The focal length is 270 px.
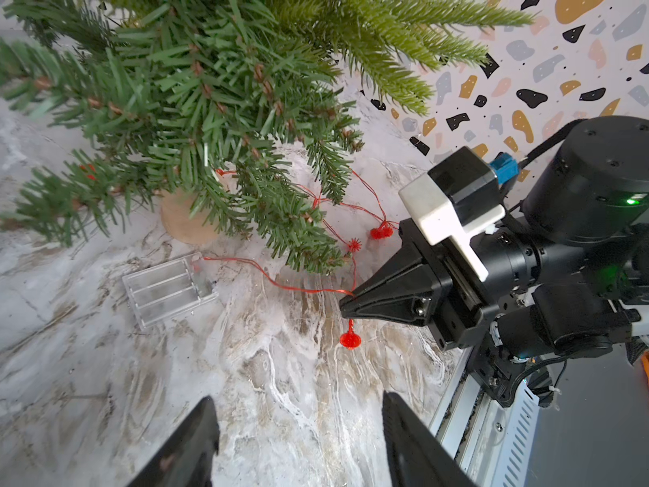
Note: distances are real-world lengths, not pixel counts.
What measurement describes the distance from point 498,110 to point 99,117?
697mm

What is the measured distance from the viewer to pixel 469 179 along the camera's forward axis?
15.5 centimetres

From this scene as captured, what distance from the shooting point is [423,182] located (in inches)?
6.55

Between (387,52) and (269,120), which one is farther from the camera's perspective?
(387,52)

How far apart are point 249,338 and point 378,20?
265 mm

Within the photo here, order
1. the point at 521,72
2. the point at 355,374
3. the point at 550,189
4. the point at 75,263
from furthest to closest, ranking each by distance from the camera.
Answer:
1. the point at 521,72
2. the point at 355,374
3. the point at 75,263
4. the point at 550,189

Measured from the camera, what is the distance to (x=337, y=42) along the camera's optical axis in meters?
0.152

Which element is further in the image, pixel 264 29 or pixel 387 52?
pixel 387 52

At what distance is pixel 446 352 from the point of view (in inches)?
15.37

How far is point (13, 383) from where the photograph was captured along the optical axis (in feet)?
0.614

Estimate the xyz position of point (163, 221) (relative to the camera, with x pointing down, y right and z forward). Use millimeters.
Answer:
(-23, -181, 293)

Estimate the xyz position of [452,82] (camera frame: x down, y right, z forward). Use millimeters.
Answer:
(-323, 271, 627)

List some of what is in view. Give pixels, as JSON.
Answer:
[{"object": "clear plastic battery box", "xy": [166, 291]}]

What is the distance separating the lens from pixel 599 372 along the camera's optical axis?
0.522 m

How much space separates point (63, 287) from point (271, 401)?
0.720 feet

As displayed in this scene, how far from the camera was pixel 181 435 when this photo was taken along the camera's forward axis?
0.068m

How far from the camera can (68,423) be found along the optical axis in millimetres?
190

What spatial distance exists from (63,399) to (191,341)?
10.0 cm
